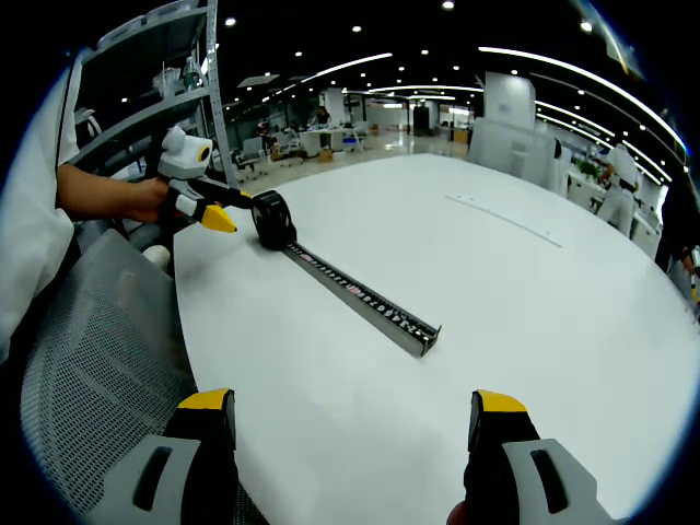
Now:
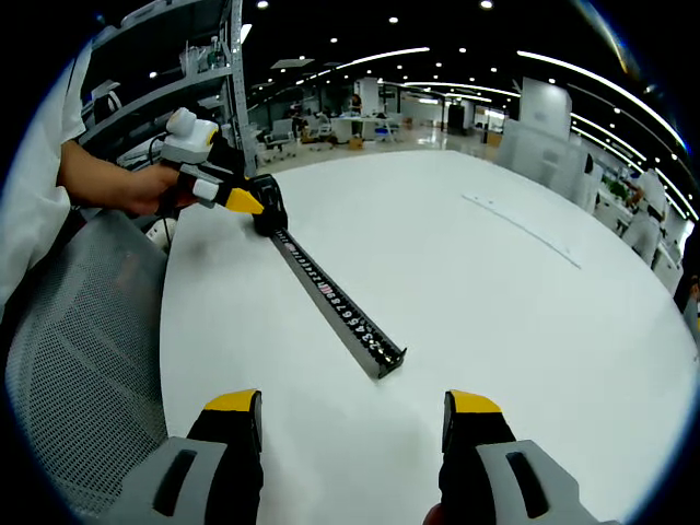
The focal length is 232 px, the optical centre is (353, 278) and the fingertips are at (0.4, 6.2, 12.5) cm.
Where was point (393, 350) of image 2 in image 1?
[429, 330]
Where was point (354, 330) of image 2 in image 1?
[392, 320]
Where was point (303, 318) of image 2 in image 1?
[340, 319]
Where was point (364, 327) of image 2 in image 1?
[399, 316]
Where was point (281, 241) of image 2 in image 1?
[295, 253]
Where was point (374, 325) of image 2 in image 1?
[407, 313]
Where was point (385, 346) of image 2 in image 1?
[421, 328]
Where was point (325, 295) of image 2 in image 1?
[356, 295]
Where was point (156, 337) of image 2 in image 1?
[181, 360]
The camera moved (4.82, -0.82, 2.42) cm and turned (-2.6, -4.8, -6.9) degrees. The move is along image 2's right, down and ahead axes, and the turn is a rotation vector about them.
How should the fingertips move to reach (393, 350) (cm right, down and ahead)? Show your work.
Same point in image 1: (429, 330)
Lens distortion: small
Corrected for the turn = (429, 330) rotated by (2.6, 4.8, 6.9) degrees = (444, 331)
Shift in x = 444 - 393 = 51 px
Pixels from centre = 444 - 353 = 91 px
Depth = (focal length * move right - pixels from centre * move ahead) / shift = (232 * 4.82 - 91 * 2.42) / 51 = (1118.24 - 220.22) / 51 = 898.02 / 51 = 17.6 cm
Right of the camera ~ 3.2 cm
Down from the camera ~ 5.7 cm
Offset = (right, down, depth) - fingertips = (3.2, 5.7, 17.6) - (0.4, 6.2, 12.5) = (2.8, -0.5, 5.1) cm
Between the fingers? no
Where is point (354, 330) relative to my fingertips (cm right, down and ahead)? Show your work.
Same point in image 1: (392, 320)
Lens distortion: small
Corrected for the turn = (392, 320) rotated by (2.6, 4.8, 6.9) degrees = (407, 315)
Shift in x = 407 - 354 = 53 px
Pixels from centre = 407 - 353 = 54 px
Depth = (focal length * move right - pixels from centre * move ahead) / shift = (232 * 4.82 - 54 * 2.42) / 53 = (1118.24 - 130.68) / 53 = 987.56 / 53 = 18.6 cm
Right of the camera = (x - centre x) * depth / focal length = (354 - 353) * 18.6 / 232 = 0.1 cm
Down from the camera = (y - centre y) * depth / focal length = (330 - 278) * 18.6 / 232 = 4.2 cm
Offset = (right, down, depth) - fingertips = (0.1, 4.2, 18.6) - (0.4, 6.2, 12.5) = (-0.3, -2.0, 6.1) cm
Between the fingers? no
